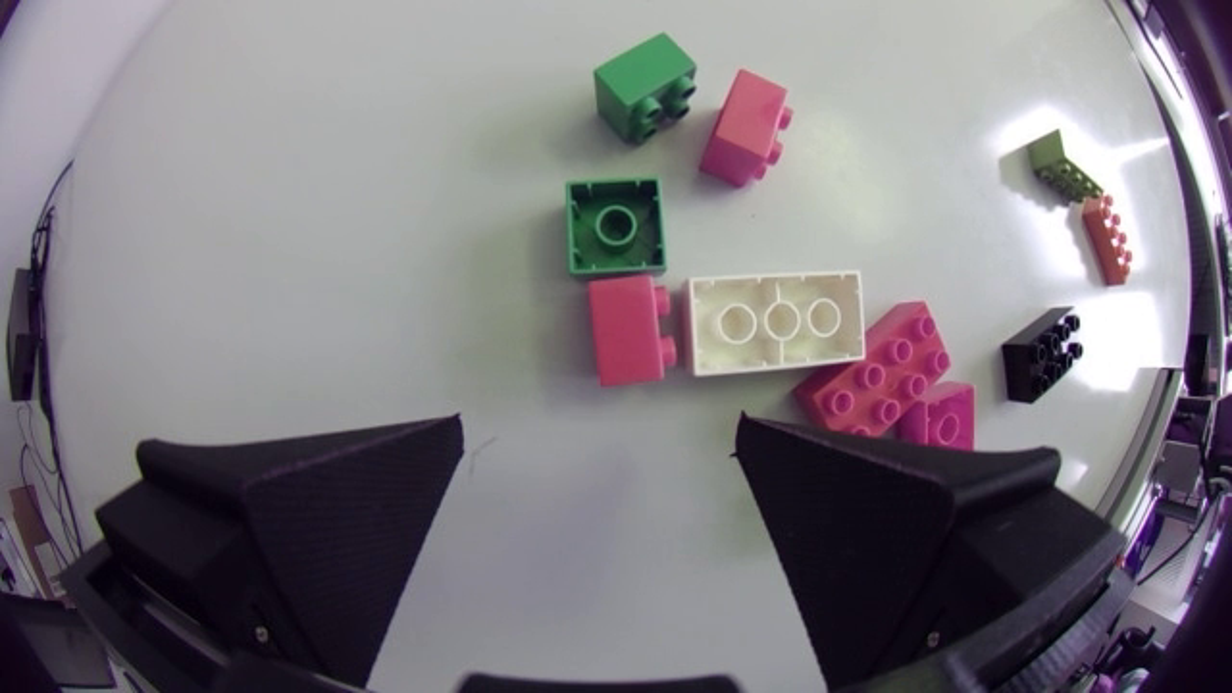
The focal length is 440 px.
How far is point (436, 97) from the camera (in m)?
0.17
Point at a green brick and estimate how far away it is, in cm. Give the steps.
Location: (613, 212)
Opposite edges: (569, 229), (661, 225)
Apparent size = sqrt((661 - 569)^2 + (229 - 225)^2) = 92 px
Real size: about 3.2 cm
Depth = focal length * real size / apparent size = 440 * 3.2 / 92 = 15.3 cm
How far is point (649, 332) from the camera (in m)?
0.13
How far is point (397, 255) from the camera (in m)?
0.17
